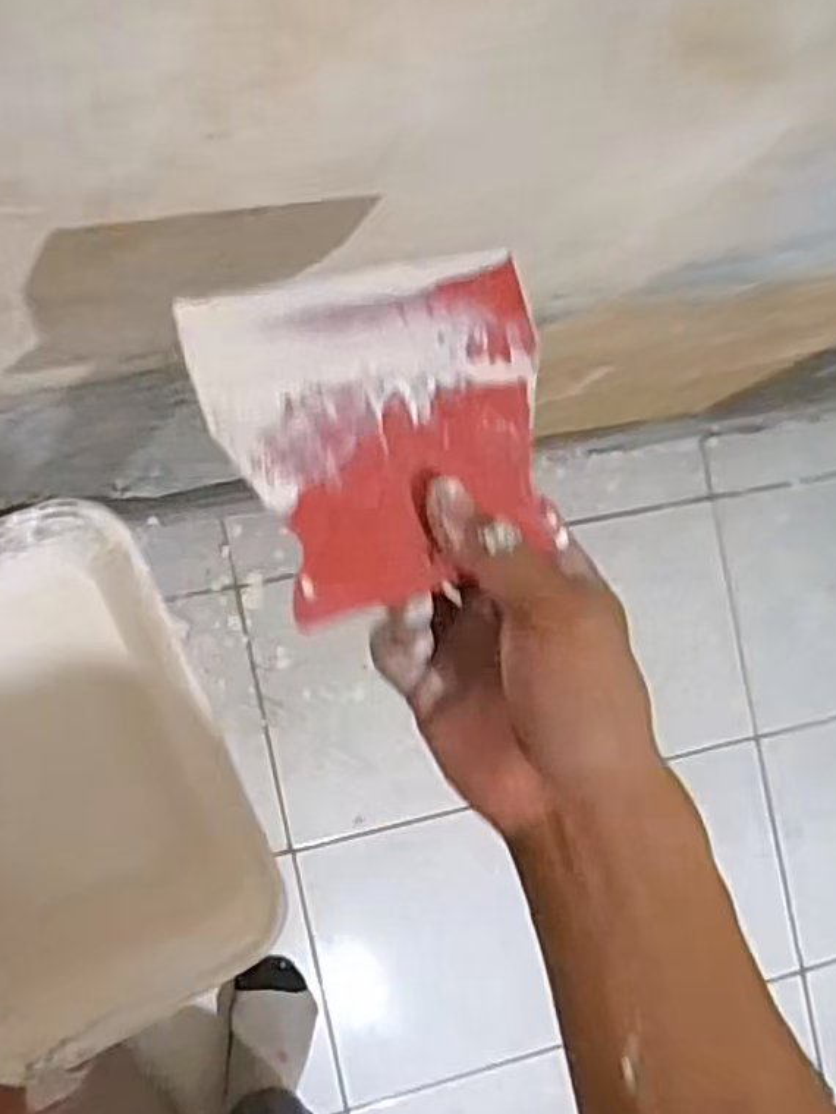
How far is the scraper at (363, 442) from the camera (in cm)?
31.6
